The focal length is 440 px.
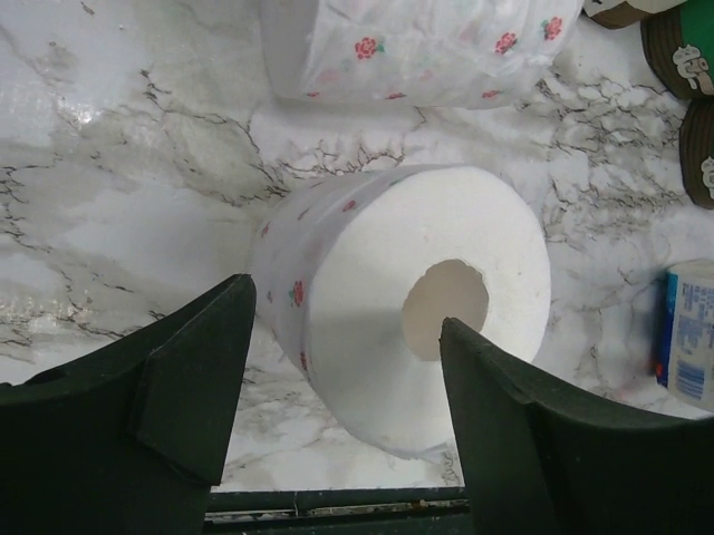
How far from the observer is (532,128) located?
0.310 m

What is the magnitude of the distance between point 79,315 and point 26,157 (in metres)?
0.078

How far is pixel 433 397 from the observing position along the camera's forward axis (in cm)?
16.9

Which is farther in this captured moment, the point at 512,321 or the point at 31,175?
the point at 31,175

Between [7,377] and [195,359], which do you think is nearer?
[195,359]

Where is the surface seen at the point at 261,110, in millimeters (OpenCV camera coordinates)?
(-53, -87, 235)

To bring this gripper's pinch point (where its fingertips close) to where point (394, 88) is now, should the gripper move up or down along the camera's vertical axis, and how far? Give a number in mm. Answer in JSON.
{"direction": "up", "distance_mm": 100}

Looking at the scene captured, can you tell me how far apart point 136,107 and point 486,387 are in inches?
8.22

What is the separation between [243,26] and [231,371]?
0.185 metres

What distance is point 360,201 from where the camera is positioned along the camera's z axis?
0.151 meters

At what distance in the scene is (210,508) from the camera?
110 millimetres

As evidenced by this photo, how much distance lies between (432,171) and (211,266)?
140mm

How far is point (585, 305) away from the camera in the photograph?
36.2 centimetres

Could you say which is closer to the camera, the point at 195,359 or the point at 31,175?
the point at 195,359

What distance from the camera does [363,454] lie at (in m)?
0.298

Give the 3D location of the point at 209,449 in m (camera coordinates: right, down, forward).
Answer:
(-0.038, 0.045, 0.110)

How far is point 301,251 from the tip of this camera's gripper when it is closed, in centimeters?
3.3

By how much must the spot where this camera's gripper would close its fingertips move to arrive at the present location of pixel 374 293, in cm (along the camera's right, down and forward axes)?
(1.1, -1.2, 0.1)

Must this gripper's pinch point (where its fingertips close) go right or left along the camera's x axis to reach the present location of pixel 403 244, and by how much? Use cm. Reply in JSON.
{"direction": "right", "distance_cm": 2.1}

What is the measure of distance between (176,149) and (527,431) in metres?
0.212

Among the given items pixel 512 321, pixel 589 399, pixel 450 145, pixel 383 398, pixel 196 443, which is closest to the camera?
pixel 589 399

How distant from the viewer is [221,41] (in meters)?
0.221

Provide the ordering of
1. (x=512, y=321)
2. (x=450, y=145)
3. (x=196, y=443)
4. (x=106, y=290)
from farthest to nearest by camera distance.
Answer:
(x=450, y=145), (x=106, y=290), (x=512, y=321), (x=196, y=443)

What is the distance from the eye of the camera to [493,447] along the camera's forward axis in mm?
89

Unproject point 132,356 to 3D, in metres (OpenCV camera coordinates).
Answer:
(-0.045, 0.016, 0.086)

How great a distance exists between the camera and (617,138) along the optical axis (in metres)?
0.346

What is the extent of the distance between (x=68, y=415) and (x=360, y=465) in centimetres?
26.8
